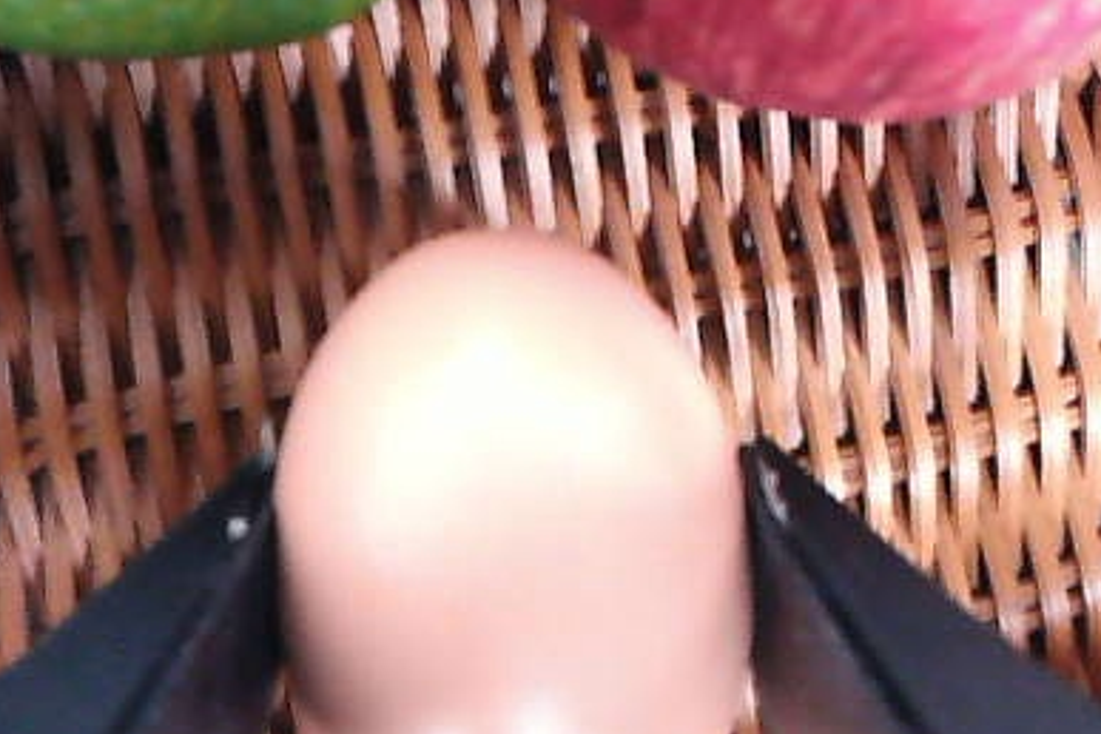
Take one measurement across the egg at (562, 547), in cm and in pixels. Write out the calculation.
Actual span ≈ 3.8 cm
Edge pixels: (283, 547), (743, 547)
Span in the image = 743 - 283 = 460 px
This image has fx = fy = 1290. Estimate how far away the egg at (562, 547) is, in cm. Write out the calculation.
Depth = focal length * actual span / span in the image = 1290 * 3.8 / 460 = 10.7 cm
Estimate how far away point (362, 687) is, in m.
0.100
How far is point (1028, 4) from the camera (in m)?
0.084
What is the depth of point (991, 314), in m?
0.145
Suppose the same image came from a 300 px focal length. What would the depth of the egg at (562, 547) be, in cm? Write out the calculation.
Depth = focal length * actual span / span in the image = 300 * 3.8 / 460 = 2.5 cm
